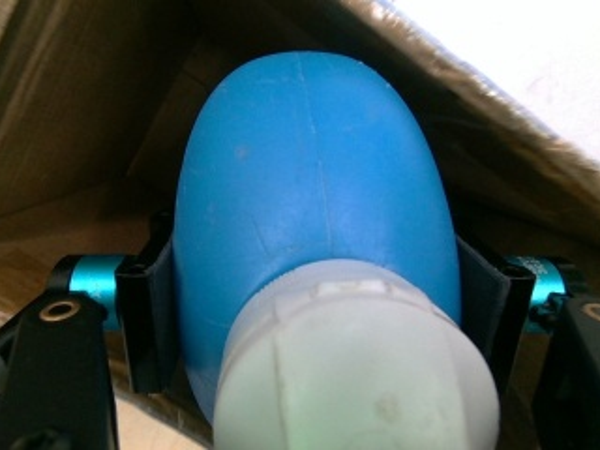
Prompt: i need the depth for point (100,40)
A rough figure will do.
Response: 12 cm

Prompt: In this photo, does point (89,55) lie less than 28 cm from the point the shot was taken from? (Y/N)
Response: Y

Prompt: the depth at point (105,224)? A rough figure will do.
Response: 17 cm

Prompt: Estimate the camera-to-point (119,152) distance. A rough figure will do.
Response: 20 cm

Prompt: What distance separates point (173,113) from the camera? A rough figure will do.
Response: 23 cm

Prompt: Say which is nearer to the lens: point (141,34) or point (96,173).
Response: point (141,34)

